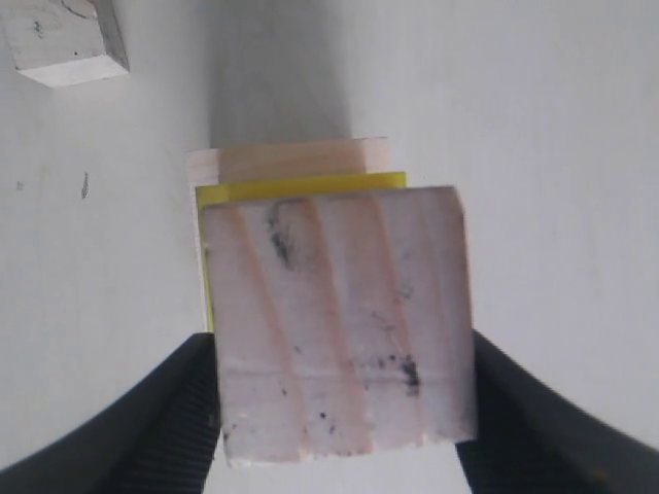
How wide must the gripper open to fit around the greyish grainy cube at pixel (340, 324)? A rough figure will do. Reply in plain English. It's about 52mm across.
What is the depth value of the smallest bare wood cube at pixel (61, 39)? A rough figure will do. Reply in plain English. 241mm from the camera.
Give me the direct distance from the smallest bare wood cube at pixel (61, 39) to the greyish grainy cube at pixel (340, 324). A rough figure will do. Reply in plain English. About 218mm apart.
